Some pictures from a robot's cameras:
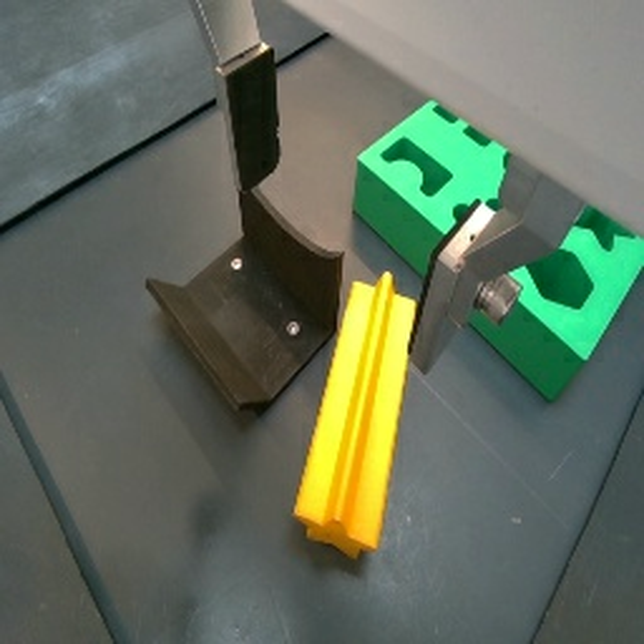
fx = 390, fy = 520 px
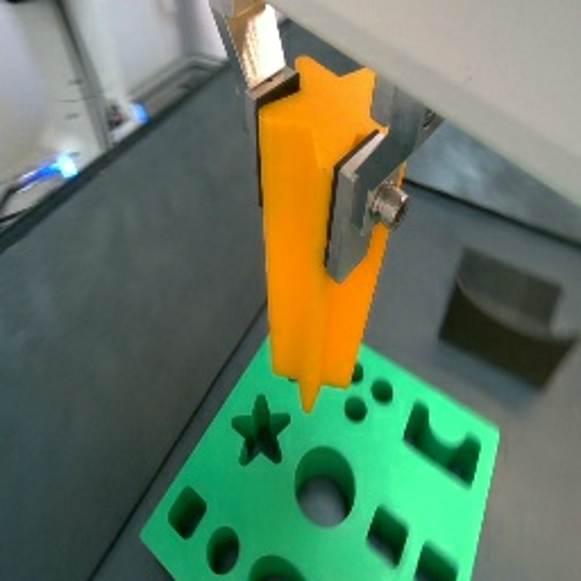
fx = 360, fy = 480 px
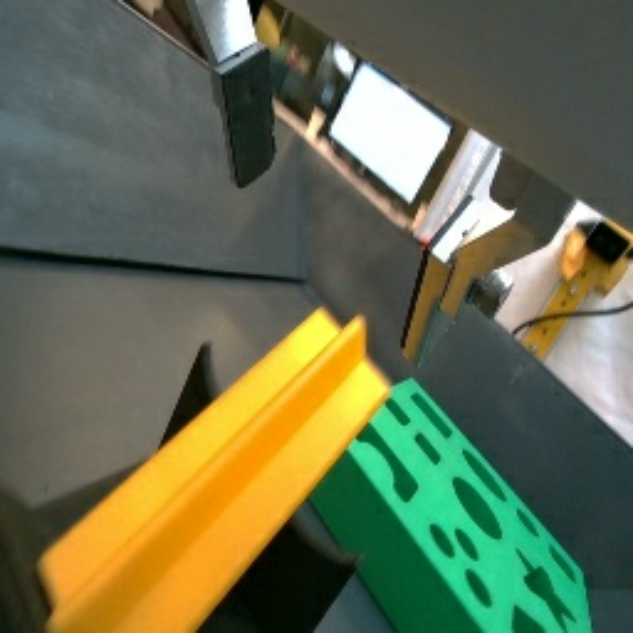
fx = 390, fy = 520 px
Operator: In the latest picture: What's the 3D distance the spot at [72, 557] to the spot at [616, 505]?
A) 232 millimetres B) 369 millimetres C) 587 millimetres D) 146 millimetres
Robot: C) 587 millimetres
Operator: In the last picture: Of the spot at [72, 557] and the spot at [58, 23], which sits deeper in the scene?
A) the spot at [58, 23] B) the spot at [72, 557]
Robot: A) the spot at [58, 23]
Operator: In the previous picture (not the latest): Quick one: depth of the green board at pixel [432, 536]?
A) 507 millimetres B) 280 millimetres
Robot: B) 280 millimetres
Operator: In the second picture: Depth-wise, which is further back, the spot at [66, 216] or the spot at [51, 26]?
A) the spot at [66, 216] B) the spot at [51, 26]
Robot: B) the spot at [51, 26]
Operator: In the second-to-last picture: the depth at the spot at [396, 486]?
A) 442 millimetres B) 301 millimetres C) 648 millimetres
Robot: B) 301 millimetres
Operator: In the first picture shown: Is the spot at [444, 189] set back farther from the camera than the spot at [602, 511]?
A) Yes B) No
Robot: A) Yes
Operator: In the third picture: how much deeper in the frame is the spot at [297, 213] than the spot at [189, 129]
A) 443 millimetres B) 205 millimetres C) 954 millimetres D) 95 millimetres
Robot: B) 205 millimetres
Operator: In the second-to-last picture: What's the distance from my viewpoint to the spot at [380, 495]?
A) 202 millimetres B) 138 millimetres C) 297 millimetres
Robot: C) 297 millimetres
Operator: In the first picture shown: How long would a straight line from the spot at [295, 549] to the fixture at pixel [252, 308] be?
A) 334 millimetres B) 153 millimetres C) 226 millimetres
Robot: B) 153 millimetres
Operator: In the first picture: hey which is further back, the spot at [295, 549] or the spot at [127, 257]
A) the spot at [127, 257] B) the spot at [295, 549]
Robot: A) the spot at [127, 257]
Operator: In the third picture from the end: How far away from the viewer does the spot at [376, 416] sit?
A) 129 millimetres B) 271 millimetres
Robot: B) 271 millimetres
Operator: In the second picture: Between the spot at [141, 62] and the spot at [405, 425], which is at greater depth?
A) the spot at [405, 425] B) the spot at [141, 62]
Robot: B) the spot at [141, 62]
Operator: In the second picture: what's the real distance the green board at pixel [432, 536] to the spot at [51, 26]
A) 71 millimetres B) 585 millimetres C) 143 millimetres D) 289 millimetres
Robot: B) 585 millimetres
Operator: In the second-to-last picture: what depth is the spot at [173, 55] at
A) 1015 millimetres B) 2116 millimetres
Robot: A) 1015 millimetres
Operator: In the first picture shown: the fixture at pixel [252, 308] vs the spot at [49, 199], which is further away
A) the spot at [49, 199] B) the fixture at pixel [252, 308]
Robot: A) the spot at [49, 199]
